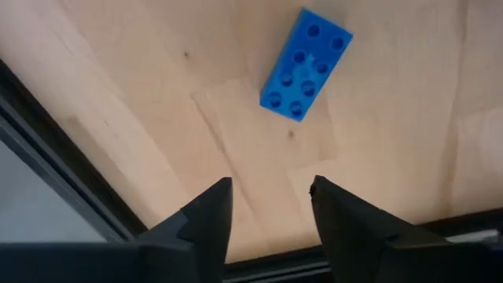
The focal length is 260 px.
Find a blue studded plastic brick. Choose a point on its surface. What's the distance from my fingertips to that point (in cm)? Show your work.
Where the fingertips would meet: at (277, 188), depth ~ 11.0 cm
Blue studded plastic brick: at (318, 39), depth ~ 15.3 cm
Forward = object depth - fingertip depth = 15.3 - 11.0 = 4.3 cm
Right of the fingertips ~ 2.9 cm
Down from the fingertips ~ -8.2 cm
Total distance = sqrt(forward**2 + right**2 + down**2) = sqrt(4.3**2 + 2.9**2 + (-8.2)**2) = 9.7 cm
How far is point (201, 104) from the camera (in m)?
0.202
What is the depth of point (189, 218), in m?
0.067
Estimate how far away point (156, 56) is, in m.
0.183
